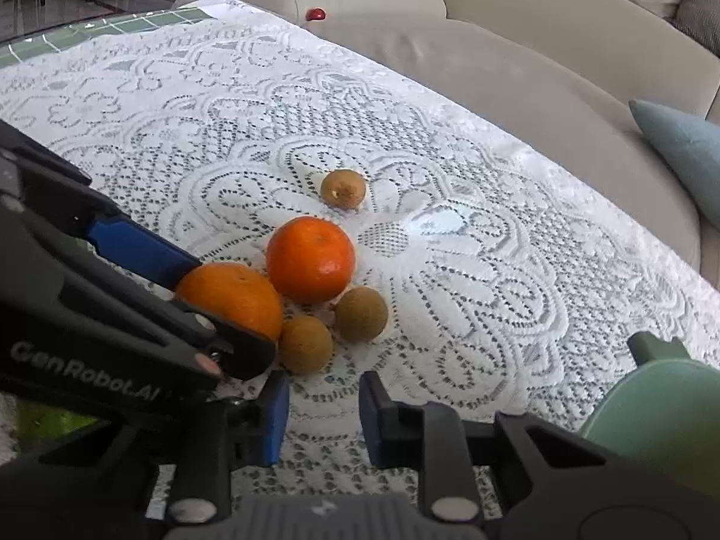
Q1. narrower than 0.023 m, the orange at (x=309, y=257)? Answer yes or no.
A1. No.

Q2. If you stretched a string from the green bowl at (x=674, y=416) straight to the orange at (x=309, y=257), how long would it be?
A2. 0.181 m.

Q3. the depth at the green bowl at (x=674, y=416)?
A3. 0.138 m.

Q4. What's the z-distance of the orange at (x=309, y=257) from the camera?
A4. 0.205 m.

